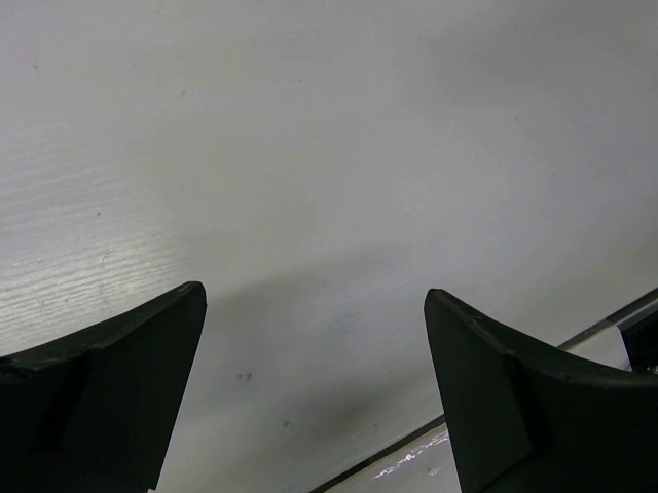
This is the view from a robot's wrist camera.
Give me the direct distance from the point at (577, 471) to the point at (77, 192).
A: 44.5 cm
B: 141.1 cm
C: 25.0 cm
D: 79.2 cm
C
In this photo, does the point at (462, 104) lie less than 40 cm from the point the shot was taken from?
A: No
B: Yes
B
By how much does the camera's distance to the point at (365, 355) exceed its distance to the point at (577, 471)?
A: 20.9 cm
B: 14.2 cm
A
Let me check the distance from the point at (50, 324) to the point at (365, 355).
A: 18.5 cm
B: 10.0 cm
A
